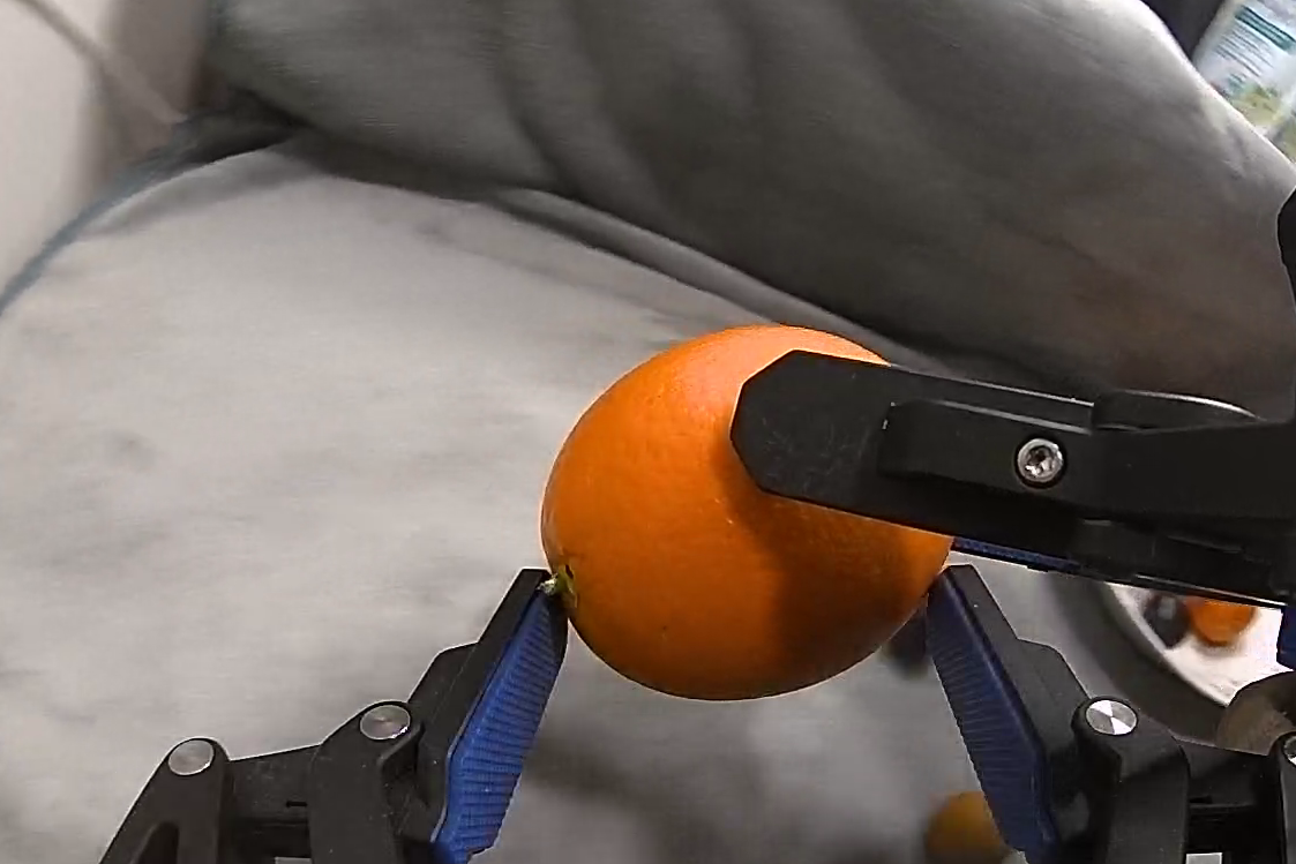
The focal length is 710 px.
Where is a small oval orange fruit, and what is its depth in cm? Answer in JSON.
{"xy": [713, 588], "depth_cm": 9.9}
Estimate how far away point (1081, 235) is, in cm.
28.3
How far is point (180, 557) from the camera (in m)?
0.138
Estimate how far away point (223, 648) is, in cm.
13.0
